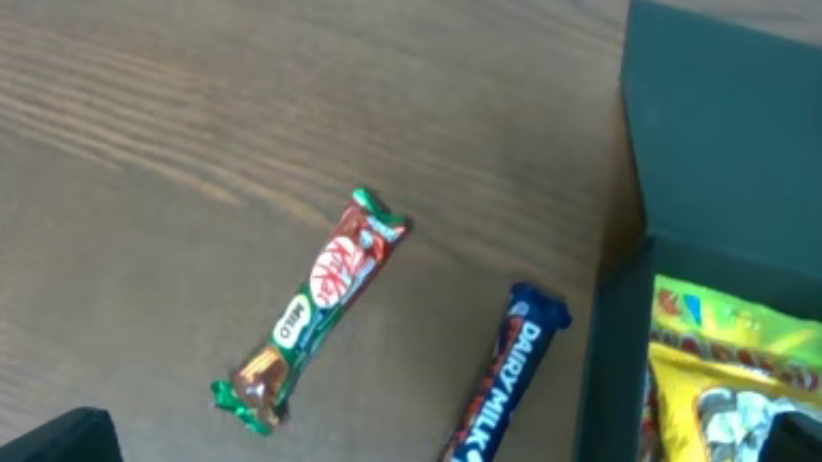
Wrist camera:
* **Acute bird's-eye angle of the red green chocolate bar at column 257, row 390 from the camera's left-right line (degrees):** 59
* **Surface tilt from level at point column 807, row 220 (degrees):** 30
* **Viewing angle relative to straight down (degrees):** 24
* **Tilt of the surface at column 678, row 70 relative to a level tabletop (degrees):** 0
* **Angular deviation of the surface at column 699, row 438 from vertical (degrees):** 82
